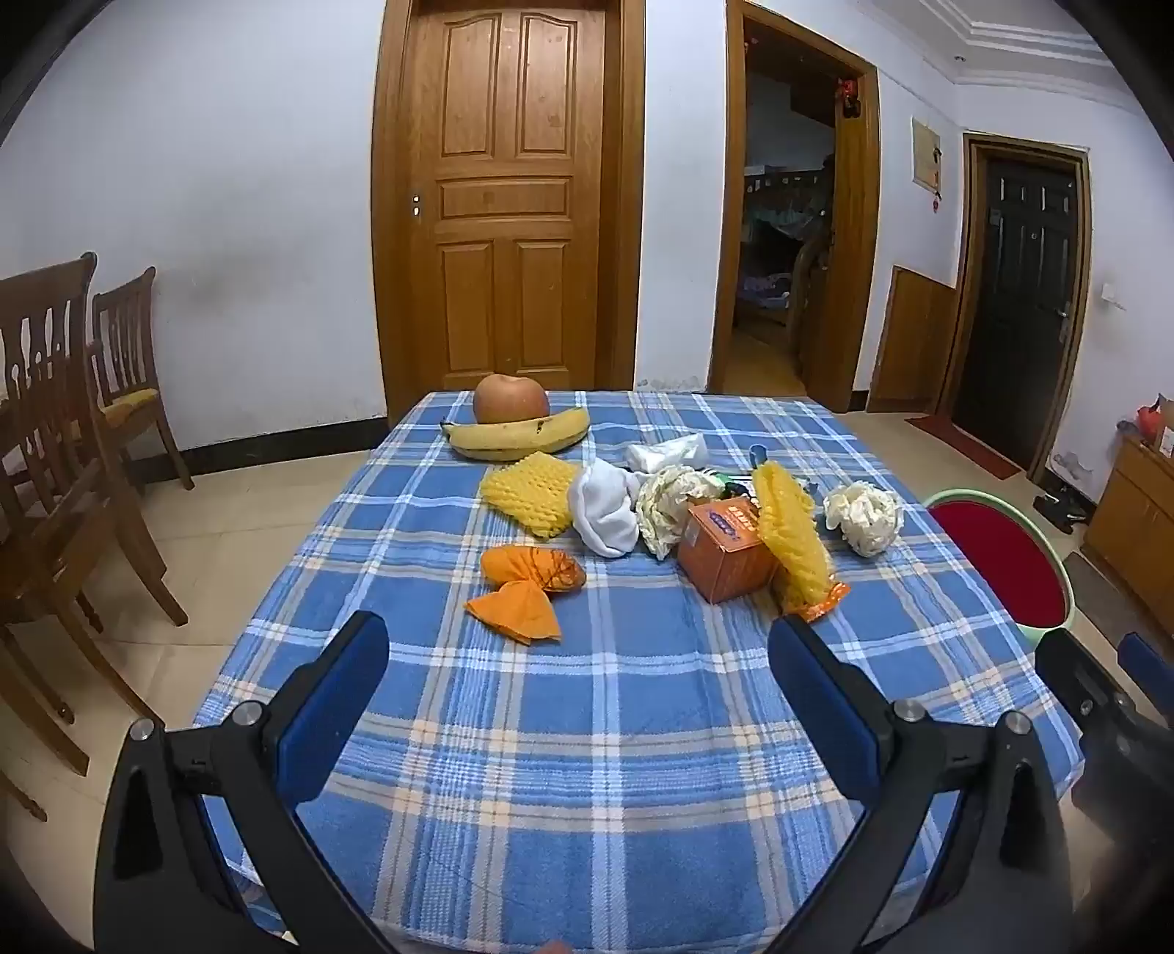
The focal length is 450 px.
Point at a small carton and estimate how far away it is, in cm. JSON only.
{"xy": [723, 555], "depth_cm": 23.9}
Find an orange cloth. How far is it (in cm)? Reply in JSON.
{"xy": [519, 610], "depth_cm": 23.7}
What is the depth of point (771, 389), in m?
2.443
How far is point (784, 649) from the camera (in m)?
0.095
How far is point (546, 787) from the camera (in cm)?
16.2
